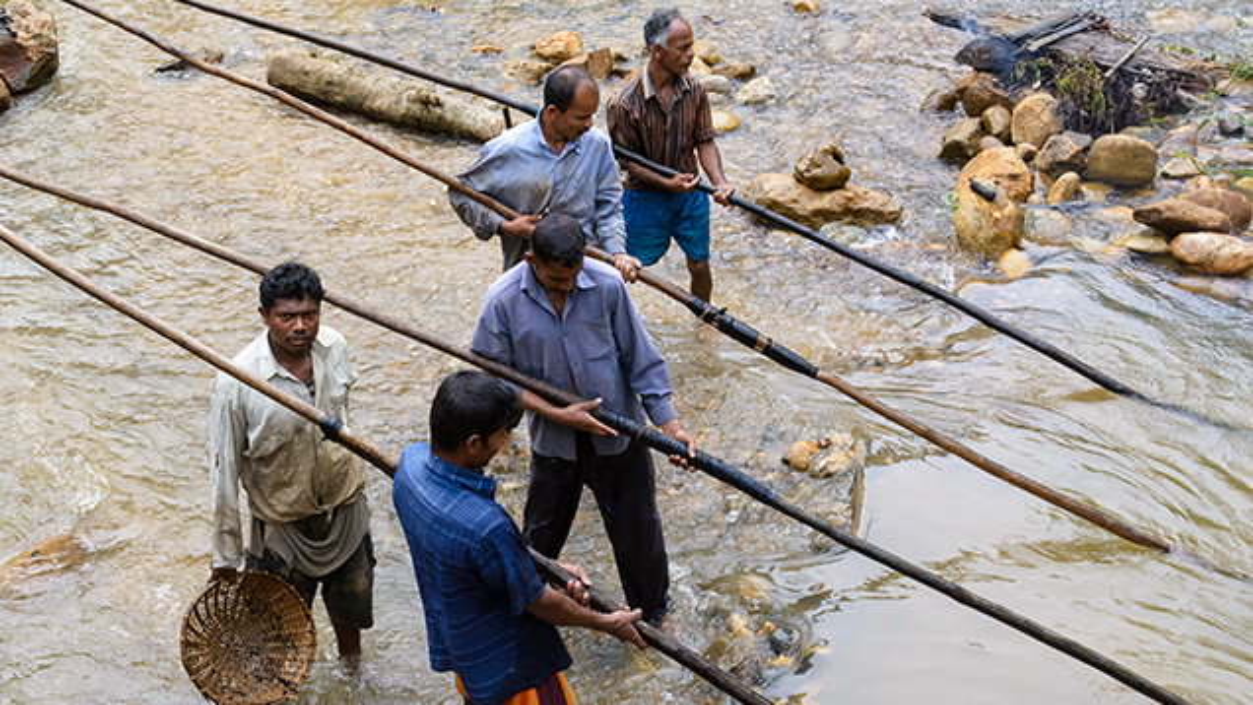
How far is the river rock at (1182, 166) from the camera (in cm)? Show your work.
Endpoints: (1158, 172), (1200, 172)
Real size: about 27.7 cm
Size in the image = 1200 - 1158 = 42 px
Focal length: about 950 px
Distance = focal length * real size / size in the image = 950 * 27.7 / 42 = 626.5 cm
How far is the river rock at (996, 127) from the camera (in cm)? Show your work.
Endpoints: (1001, 105), (1001, 141)
Real size: about 25.7 cm
Size in the image = 141 - 105 = 36 px
Distance = focal length * real size / size in the image = 950 * 25.7 / 36 = 678.2 cm
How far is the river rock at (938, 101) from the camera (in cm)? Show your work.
Endpoints: (921, 103), (958, 100)
Real size: about 28.4 cm
Size in the image = sqrt((958 - 921)^2 + (103 - 100)^2) = 37 px
Distance = focal length * real size / size in the image = 950 * 28.4 / 37 = 729.2 cm
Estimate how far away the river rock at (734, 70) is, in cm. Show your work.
Endpoints: (712, 67), (756, 71)
Real size: about 37.2 cm
Size in the image = sqrt((756 - 712)^2 + (71 - 67)^2) = 44 px
Distance = focal length * real size / size in the image = 950 * 37.2 / 44 = 803.2 cm
